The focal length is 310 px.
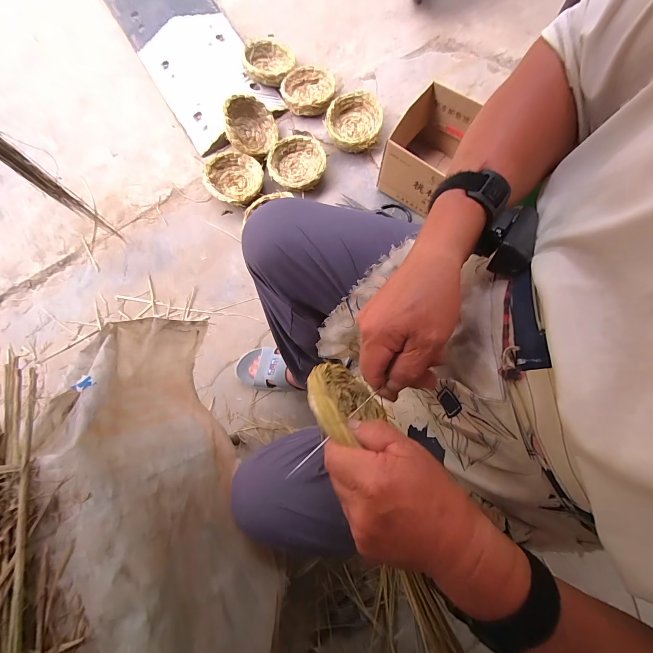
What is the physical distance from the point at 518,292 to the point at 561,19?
241 mm

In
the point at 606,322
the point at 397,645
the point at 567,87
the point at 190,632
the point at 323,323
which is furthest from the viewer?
the point at 397,645

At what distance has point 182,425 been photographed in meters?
0.501

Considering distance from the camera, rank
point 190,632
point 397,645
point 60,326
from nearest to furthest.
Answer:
point 190,632 < point 397,645 < point 60,326

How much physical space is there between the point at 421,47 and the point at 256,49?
0.600 metres

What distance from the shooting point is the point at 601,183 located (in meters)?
0.238

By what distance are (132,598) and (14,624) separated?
0.307 feet

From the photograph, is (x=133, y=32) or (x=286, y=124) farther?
(x=133, y=32)

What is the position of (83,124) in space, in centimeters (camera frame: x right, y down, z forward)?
(-86.4, -71.6, 115.9)

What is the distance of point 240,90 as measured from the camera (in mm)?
1126

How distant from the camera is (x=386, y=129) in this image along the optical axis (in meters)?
1.037

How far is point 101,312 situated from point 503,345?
1067 millimetres

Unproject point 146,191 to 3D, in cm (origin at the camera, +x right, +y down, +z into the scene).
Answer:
(-59.2, -44.1, 106.2)

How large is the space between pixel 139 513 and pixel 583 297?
0.465m

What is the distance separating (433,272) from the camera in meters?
0.253

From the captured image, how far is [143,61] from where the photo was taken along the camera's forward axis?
1184 mm

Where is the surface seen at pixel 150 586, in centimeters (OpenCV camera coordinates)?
(-17.5, 26.0, 30.9)

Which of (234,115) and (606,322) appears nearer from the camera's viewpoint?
(606,322)

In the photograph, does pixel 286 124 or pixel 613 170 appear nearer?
pixel 613 170

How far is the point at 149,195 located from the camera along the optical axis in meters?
1.058

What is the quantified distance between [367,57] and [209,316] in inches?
45.47

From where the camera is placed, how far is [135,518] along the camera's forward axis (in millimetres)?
329

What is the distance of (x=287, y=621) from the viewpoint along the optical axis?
68.4cm
